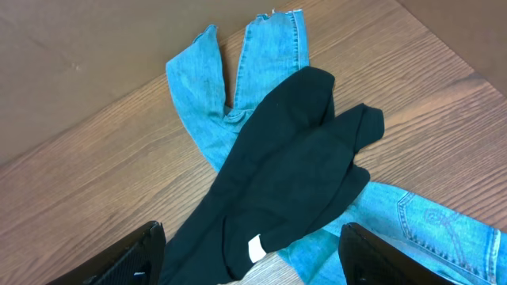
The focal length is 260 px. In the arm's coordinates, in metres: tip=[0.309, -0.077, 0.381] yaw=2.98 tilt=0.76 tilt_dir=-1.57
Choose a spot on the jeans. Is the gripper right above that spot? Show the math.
Jeans: at (458, 246)
Where the gripper would land: (284, 229)
Error right in the picture ~ 0.254 m
Error up in the picture ~ -0.022 m
Picture right, in the arm's axes = (cos(yaw), sin(yaw)) = (cos(2.98), sin(2.98)) = (-0.987, 0.161)
Picture up, in the arm's axes = (-sin(yaw), cos(yaw)) = (-0.161, -0.987)
Move = error right * picture right + error up * picture up = 0.254 * (-0.987, 0.161) + (-0.022) * (-0.161, -0.987) = (-0.247, 0.063) m
New position = tip + move = (0.309, -0.077) + (-0.247, 0.063) = (0.062, -0.014) m
Length of the move = sqrt((-0.247)**2 + 0.063**2) = 0.255 m
Lined up (within 0.02 m)? 0.255 >= 0.02, so no
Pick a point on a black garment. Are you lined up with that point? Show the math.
Black garment: at (289, 182)
Where the gripper would land: (284, 229)
Error right in the picture ~ 0.011 m
Error up in the picture ~ 0.073 m
Picture right, in the arm's axes = (cos(yaw), sin(yaw)) = (cos(2.98), sin(2.98)) = (-0.987, 0.161)
Picture up, in the arm's axes = (-sin(yaw), cos(yaw)) = (-0.161, -0.987)
Move = error right * picture right + error up * picture up = 0.011 * (-0.987, 0.161) + 0.073 * (-0.161, -0.987) = (-0.023, -0.070) m
New position = tip + move = (0.309, -0.077) + (-0.023, -0.070) = (0.286, -0.147) m
Length of the move = sqrt((-0.023)**2 + (-0.070)**2) = 0.074 m
Lined up (within 0.02 m)? 0.074 >= 0.02, so no
